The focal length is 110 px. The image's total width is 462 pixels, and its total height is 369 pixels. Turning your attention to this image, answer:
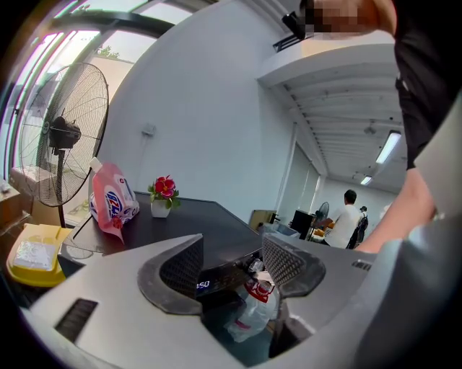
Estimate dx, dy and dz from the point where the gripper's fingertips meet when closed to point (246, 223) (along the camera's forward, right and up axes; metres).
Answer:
(1.352, 0.197, -0.506)

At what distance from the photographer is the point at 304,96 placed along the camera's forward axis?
1.288 meters

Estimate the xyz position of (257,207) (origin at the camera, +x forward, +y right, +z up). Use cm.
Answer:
(154.1, 37.2, -36.1)

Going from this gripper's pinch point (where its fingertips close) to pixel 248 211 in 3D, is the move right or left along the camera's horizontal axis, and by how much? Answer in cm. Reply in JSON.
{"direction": "right", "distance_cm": 20.9}

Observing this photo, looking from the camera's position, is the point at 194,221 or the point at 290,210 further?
the point at 290,210

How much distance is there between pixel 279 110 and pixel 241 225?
5.895 feet

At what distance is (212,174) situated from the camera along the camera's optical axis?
1.019 m

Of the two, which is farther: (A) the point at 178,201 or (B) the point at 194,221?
(B) the point at 194,221

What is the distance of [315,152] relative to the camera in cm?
255.9

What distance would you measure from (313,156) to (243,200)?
2.946 m

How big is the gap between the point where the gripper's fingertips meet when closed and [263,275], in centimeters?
23.6

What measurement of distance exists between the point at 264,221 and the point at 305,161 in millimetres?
2207

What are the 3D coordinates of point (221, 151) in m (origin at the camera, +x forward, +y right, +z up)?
(1.021, -0.109, 0.306)

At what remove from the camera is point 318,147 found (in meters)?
2.511

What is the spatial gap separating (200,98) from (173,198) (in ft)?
3.044

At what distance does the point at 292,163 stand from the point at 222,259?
2.476m

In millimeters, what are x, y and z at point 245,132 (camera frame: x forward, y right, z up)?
(1140, 139, 571)

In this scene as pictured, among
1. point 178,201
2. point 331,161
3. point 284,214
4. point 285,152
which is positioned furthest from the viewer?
point 331,161

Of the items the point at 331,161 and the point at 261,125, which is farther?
the point at 331,161

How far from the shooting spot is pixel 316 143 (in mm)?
2356

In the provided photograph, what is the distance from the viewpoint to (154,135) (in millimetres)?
665

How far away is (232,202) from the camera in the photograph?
1.234 metres

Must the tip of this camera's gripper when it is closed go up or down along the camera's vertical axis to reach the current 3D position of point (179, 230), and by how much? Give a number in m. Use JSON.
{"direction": "down", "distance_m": 0.093}

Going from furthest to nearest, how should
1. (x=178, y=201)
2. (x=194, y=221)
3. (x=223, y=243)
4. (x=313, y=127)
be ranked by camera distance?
(x=313, y=127), (x=194, y=221), (x=178, y=201), (x=223, y=243)

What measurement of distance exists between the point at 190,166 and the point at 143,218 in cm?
65.2

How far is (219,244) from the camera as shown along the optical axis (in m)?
0.289

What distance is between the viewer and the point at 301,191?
2.877m
